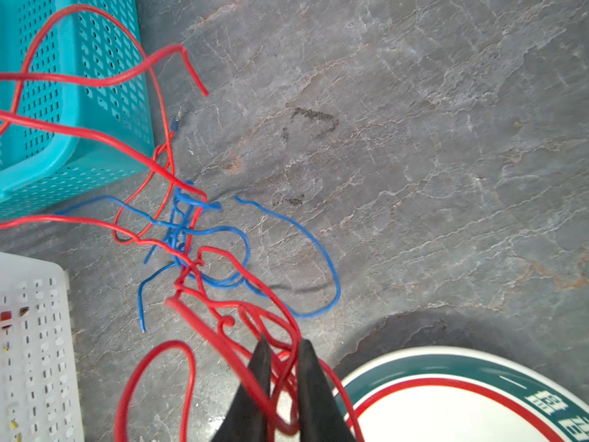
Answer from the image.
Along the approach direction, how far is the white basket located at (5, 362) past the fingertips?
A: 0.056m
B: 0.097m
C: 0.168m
A

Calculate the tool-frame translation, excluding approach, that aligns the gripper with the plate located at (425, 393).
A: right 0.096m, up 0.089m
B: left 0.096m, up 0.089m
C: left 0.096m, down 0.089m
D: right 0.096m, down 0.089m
D

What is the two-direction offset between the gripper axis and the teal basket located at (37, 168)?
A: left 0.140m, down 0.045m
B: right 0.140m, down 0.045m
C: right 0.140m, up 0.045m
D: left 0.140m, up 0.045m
D

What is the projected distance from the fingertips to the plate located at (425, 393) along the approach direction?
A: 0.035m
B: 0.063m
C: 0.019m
A

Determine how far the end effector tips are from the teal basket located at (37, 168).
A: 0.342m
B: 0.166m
B

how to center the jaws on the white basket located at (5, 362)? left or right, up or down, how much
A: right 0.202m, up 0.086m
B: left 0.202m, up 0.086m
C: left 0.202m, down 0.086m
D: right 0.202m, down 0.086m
C

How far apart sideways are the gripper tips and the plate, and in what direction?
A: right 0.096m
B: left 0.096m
A

